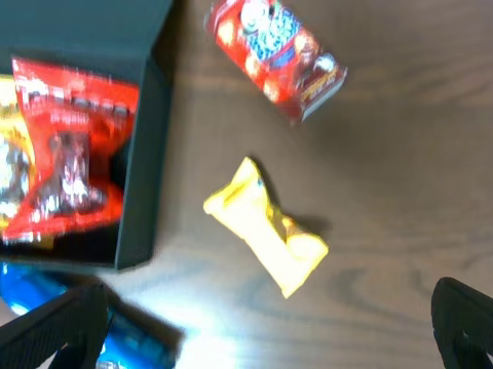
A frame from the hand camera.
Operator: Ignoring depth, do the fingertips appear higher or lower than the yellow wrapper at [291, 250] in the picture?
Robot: Lower.
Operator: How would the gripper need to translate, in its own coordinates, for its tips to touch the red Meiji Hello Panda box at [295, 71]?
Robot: Right: 0.028 m / up: 0.036 m / forward: 0.268 m.
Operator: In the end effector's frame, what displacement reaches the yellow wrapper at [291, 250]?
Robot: Right: 0.023 m / down: 0.109 m / forward: 0.177 m.
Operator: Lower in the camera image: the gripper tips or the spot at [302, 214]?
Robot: The gripper tips.
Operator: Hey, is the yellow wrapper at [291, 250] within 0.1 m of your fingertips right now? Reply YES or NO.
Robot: NO.
